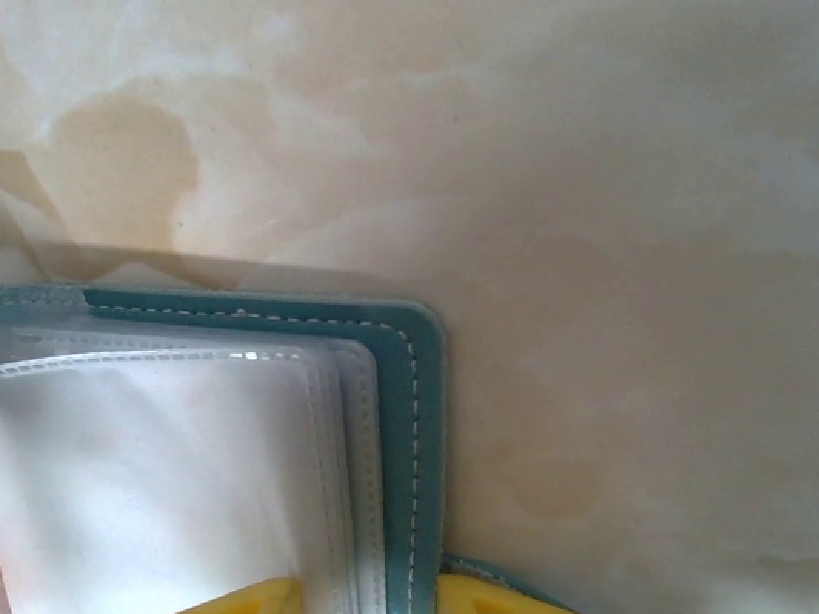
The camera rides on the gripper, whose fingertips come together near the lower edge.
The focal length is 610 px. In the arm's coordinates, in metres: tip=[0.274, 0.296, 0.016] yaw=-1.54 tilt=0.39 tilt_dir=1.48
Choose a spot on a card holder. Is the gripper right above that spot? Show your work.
Card holder: at (414, 447)
Where the gripper would land: (369, 604)
Gap right in the picture ≈ 0.006 m
Gap up in the picture ≈ 0.028 m
Picture right, in the arm's axes = (cos(yaw), sin(yaw)) = (cos(-1.54), sin(-1.54)) = (0.031, -1.000)
Picture up, in the arm's axes = (-sin(yaw), cos(yaw)) = (1.000, 0.031)
Move = gap right * picture right + gap up * picture up = 0.006 * (0.031, -1.000) + 0.028 * (1.000, 0.031) = (0.028, -0.005) m
Target = tip + move = (0.274, 0.296) + (0.028, -0.005) = (0.302, 0.291) m
Distance to move = sqrt(0.028^2 + (-0.005)^2) = 0.028 m
Lined up (within 0.02 m)? 0.028 >= 0.02, so no
